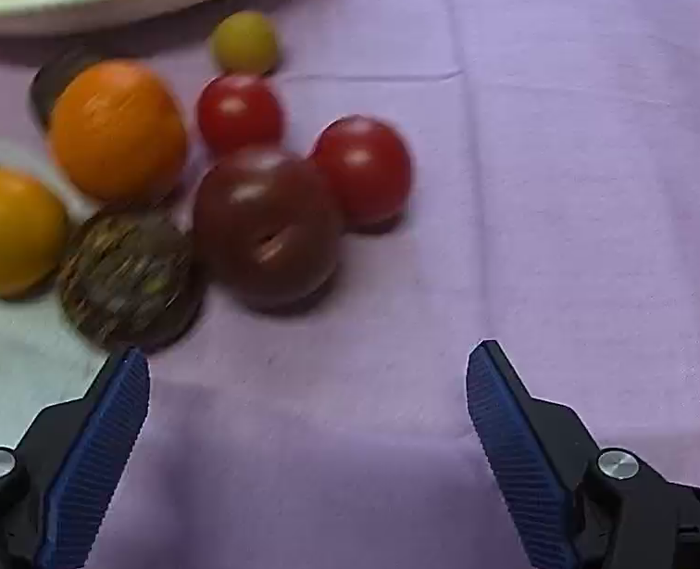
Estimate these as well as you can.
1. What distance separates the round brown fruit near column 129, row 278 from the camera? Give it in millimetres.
139 mm
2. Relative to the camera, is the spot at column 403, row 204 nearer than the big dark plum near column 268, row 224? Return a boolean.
false
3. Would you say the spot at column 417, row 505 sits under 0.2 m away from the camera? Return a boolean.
true
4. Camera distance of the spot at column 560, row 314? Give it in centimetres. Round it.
16 cm
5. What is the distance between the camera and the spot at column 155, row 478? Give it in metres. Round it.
0.13 m
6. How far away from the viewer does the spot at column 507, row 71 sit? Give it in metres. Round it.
0.21 m
